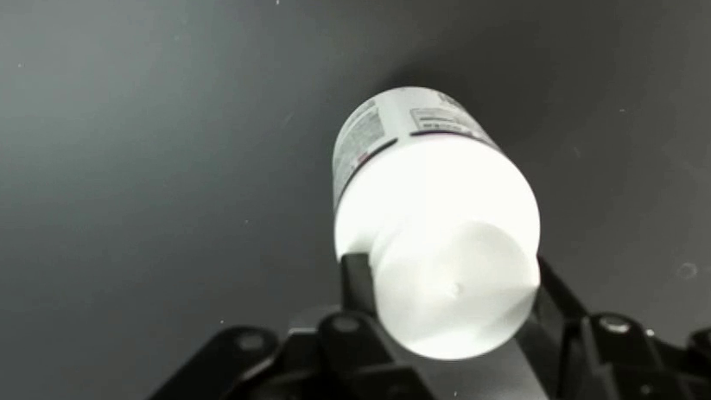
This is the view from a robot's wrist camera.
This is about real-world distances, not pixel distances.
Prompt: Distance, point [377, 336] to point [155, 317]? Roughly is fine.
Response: ~9 in

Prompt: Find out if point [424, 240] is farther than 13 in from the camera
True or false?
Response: False

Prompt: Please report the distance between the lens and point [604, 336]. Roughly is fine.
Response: ~5 in

